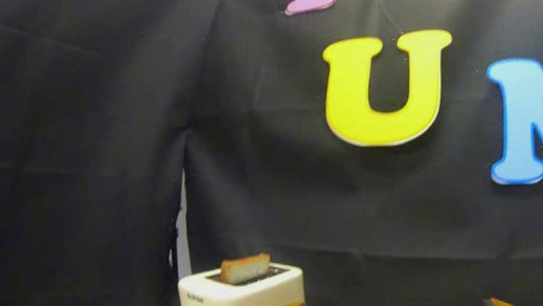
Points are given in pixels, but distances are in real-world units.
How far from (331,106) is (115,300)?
0.937 m

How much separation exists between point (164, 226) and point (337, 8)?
93.6 centimetres

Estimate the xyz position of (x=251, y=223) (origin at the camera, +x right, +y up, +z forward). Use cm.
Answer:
(-6.0, -21.3, 91.3)

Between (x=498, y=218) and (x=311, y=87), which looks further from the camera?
(x=311, y=87)

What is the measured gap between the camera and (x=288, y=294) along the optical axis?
0.546 meters

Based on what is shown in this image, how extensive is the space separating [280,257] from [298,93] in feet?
1.576

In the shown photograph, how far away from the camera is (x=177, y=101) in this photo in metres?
1.196

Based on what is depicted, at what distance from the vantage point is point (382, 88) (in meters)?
0.742

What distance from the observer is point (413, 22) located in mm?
735

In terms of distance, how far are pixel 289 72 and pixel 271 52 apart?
0.127m

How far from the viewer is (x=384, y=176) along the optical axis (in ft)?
2.278

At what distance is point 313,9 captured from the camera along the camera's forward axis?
0.959m

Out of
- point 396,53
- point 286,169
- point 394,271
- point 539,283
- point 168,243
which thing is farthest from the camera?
point 168,243

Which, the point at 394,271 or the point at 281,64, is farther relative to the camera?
the point at 281,64

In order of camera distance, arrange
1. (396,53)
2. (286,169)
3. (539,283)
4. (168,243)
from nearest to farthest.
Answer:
(539,283) < (396,53) < (286,169) < (168,243)

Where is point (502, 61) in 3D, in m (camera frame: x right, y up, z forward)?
(0.463, 0.235, 0.575)

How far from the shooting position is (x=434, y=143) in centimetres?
63.6

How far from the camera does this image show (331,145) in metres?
0.792

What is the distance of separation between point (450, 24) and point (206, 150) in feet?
2.674

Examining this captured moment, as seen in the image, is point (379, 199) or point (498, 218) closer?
point (498, 218)

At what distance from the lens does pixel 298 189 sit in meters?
0.836

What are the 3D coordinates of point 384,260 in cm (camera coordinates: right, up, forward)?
(22.5, -25.9, 65.5)

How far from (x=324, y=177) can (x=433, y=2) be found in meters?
0.571
